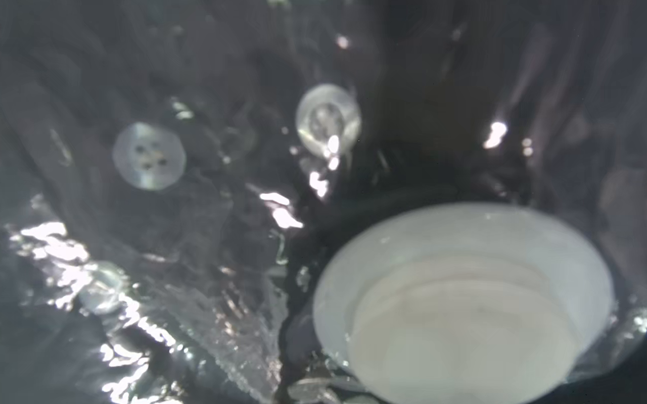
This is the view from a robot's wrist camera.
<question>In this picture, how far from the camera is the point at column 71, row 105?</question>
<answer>0.06 m.</answer>
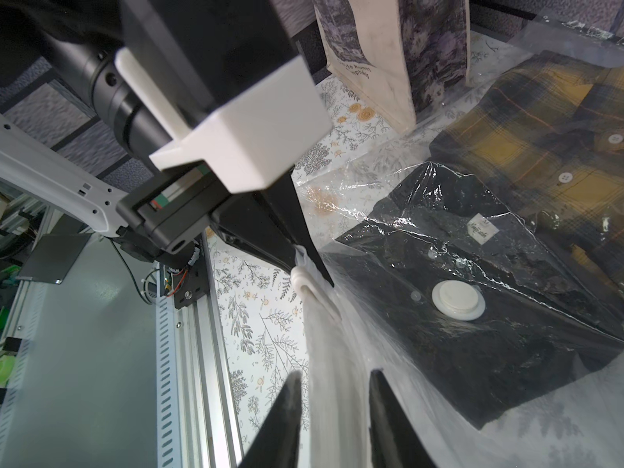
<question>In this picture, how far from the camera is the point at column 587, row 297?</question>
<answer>0.23 m.</answer>
